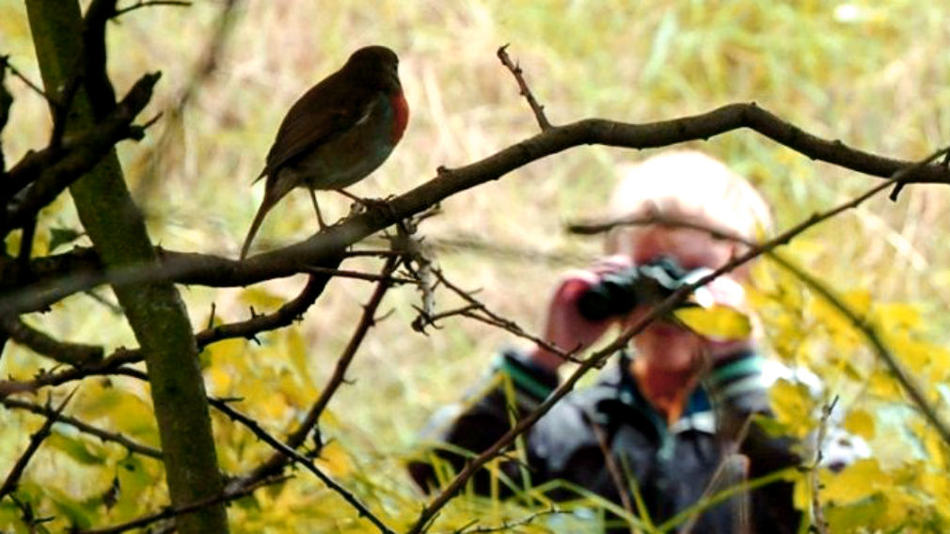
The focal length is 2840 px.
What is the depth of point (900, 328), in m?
1.74
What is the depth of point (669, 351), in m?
2.57
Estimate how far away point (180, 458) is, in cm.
136.7
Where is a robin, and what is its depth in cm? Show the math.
Location: (336, 131)
Edge pixels: (241, 257), (398, 59)
Size in pixels = sqrt((398 - 241)**2 + (257 - 59)**2) = 253 px
Real size ~ 15.4 cm
Distance from the camera = focal length * real size / size in pixels = 2840 * 15.4 / 253 = 172.9 cm
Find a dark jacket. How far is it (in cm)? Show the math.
Location: (626, 439)
Edge pixels: (435, 419), (797, 462)
Size in pixels = sqrt((797 - 435)**2 + (462 - 419)**2) = 365 px
Real size ~ 32.3 cm
Distance from the camera = focal length * real size / size in pixels = 2840 * 32.3 / 365 = 251.3 cm
